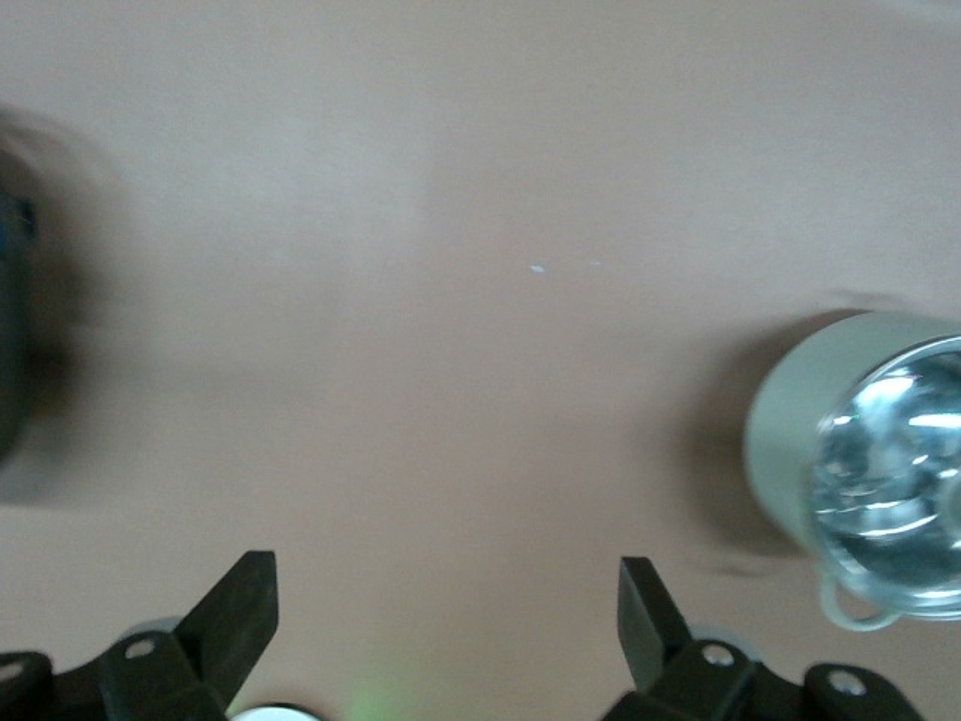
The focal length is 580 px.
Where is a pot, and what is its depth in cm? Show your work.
Location: (789, 436)
Edge pixels: (852, 317), (852, 628)
Apparent size = 628 - 317 = 311 px
Actual size ≈ 27.7 cm
Depth = focal length · actual size / apparent size = 580 · 27.7 / 311 = 51.7 cm
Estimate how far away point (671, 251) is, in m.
0.562
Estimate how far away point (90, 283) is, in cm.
58.5
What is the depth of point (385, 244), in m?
0.568
